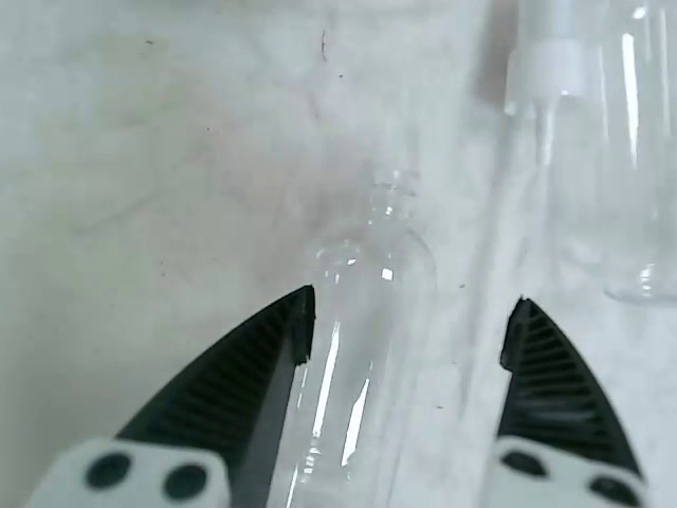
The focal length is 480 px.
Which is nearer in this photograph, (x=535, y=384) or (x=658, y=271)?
(x=535, y=384)

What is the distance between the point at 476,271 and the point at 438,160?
0.136 feet

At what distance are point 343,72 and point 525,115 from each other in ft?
0.213

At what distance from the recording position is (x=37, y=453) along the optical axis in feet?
0.585

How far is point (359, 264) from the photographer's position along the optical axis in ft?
0.559

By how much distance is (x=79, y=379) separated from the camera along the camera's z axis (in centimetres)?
17.7

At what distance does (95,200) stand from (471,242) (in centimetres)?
13.6

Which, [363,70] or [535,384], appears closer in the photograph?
[535,384]

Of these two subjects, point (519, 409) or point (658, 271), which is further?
point (658, 271)

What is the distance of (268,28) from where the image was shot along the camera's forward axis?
0.555 ft

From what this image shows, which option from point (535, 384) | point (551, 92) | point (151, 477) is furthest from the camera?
point (551, 92)

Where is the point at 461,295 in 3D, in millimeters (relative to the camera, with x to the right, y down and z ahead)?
(40, 15, 168)

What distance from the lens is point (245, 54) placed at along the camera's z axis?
0.558ft

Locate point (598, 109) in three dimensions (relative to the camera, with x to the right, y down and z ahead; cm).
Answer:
(8.5, -4.9, 16.3)

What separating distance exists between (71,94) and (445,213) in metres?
0.142

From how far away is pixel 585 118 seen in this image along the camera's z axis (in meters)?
0.163

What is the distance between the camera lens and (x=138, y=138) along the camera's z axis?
6.82 inches

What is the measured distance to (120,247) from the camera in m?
0.175

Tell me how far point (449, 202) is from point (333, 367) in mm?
72

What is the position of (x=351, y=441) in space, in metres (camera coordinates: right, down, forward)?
(0.001, 0.068, 0.172)

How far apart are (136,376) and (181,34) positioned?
12.5 centimetres

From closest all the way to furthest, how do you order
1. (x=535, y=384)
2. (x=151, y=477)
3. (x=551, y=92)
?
(x=151, y=477)
(x=535, y=384)
(x=551, y=92)

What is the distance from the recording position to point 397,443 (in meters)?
0.171
